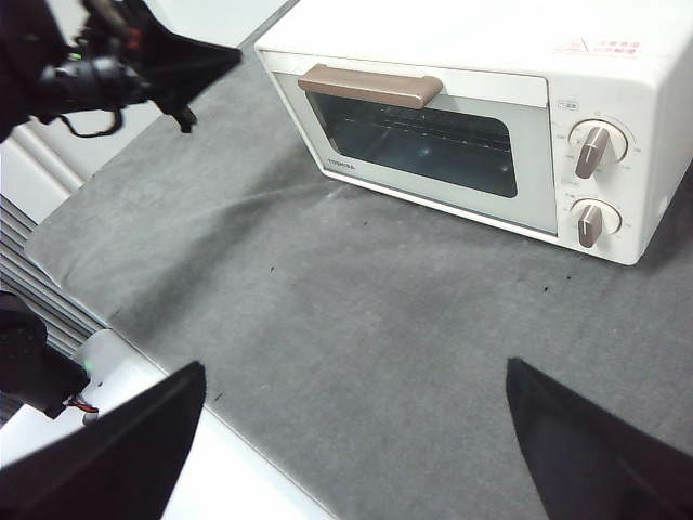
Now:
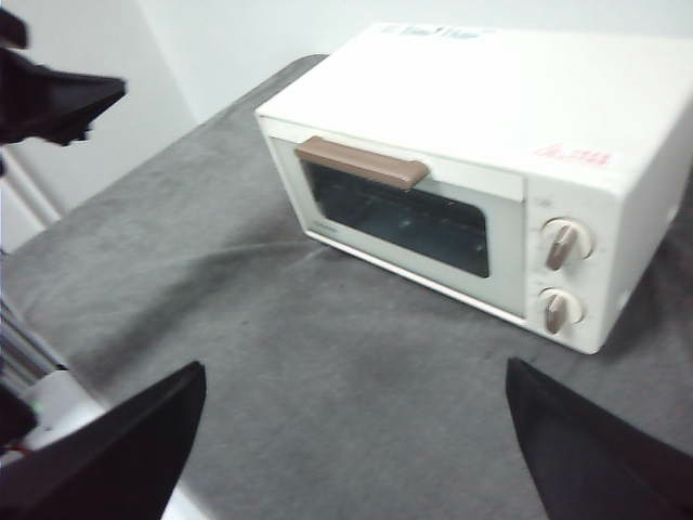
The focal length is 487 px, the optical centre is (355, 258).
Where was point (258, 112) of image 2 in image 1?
[257, 46]
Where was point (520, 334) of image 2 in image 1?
[554, 252]
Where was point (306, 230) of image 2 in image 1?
[323, 169]
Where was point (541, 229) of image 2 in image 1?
[569, 134]
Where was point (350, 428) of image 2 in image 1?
[385, 360]
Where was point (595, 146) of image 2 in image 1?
[624, 35]
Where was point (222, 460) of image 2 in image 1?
[265, 400]
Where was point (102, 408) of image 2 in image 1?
[147, 362]
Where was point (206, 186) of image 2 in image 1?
[219, 137]
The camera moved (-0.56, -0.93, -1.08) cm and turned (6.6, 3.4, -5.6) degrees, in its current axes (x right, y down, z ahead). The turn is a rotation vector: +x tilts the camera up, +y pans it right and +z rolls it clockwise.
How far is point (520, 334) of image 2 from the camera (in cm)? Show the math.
Match in image 1: (554, 252)
Lens distortion: small
With the camera's turn undone = (554, 252) rotated by (-6.6, -3.4, 5.6) degrees = (519, 326)
Shift in y = 326 - 334 = -8 px, too small to triangulate
Estimated depth ≈ 47.8 cm
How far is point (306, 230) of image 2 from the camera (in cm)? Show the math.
Match in image 1: (323, 169)
Lens distortion: small
With the camera's turn undone = (323, 169) rotated by (-6.6, -3.4, 5.6) degrees = (301, 222)
Shift in y = 222 - 230 = -8 px, too small to triangulate
Estimated depth ≈ 62.2 cm
